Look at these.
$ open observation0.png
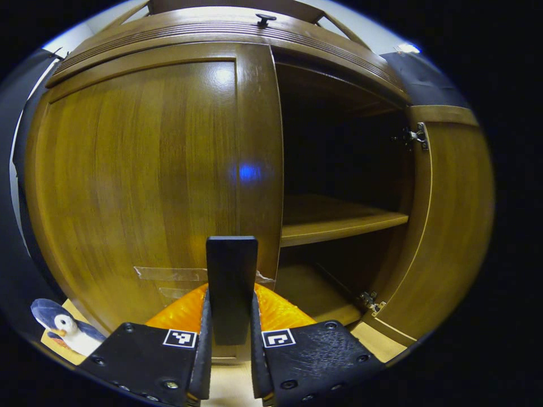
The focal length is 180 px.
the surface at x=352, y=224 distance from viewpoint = 8 in.
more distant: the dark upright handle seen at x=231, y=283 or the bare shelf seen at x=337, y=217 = The bare shelf.
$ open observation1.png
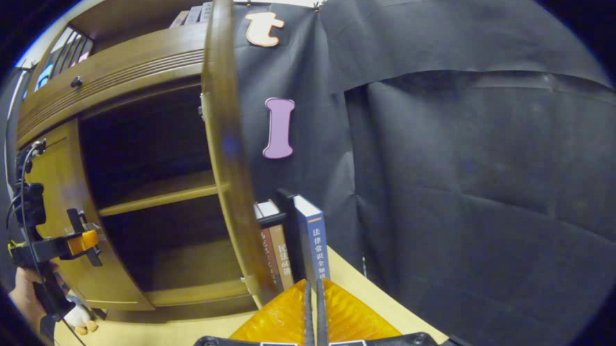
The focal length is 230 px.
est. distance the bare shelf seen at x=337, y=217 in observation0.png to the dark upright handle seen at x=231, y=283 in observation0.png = 7 in.
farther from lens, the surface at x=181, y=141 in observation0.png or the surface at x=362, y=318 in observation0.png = The surface at x=362, y=318 in observation0.png.
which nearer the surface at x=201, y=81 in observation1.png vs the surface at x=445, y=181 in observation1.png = The surface at x=201, y=81 in observation1.png.
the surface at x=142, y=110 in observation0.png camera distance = 4 in.
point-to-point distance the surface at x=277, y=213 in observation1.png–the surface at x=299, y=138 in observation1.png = 26 in.
